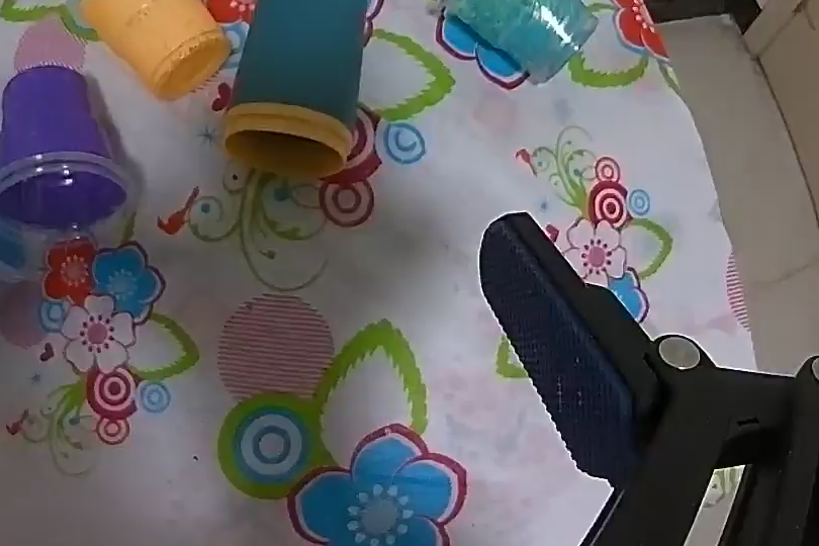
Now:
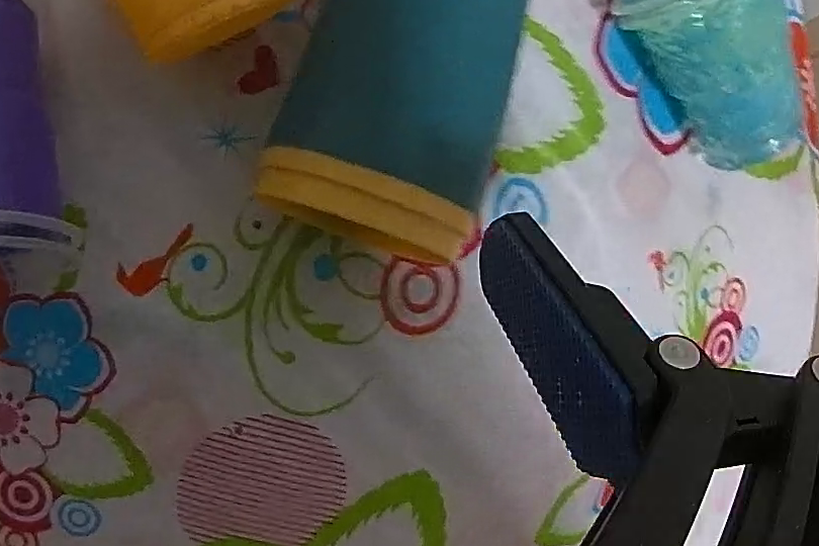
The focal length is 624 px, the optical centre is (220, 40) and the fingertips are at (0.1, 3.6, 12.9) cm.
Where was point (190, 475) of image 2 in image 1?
[225, 347]
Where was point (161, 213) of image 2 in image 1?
[178, 184]
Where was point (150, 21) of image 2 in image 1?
[150, 69]
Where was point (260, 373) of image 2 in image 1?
[255, 268]
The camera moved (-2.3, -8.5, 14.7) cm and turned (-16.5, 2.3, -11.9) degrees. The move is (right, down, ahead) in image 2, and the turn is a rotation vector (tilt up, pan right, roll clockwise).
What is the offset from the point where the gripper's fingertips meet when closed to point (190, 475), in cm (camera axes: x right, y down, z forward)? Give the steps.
In image 1: (225, 347)
Lens distortion: too large to triangulate
Depth by eye ≈ 17.5 cm
Right of the camera ≈ -1.0 cm
Down from the camera ≈ 14.8 cm
From the fingertips = (right, down, depth) − fingertips = (-1.0, 14.8, 17.5) − (0.1, 3.6, 12.9) = (-1.1, 11.2, 4.6) cm
If I closed now, would that point be between the fingertips? no
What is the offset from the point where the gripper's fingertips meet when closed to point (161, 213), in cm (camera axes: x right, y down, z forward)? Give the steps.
In image 1: (178, 184)
Lens distortion: small
Without the rotation = (178, 184) rotated by (16.5, -2.3, 11.9) degrees = (144, -11)
Parallax in y = -11 − 213 = -224 px
Pixels from centre = -11 − 40 = -51 px
Depth = (focal length × move down − pixels from centre × move ahead) ÷ parallax = (624 × (-8.5) − (-51) × 14.7) ÷ (-224) = (-5304 − (-749.7)) ÷ (-224) = -4554.3 ÷ (-224) = 20.3 cm
Right of the camera ≈ -2.0 cm
Down from the camera ≈ 5.8 cm
From the fingertips = (right, down, depth) − fingertips = (-2.0, 5.8, 20.3) − (0.1, 3.6, 12.9) = (-2.1, 2.2, 7.4) cm
If I closed now, would that point be between the fingertips? no
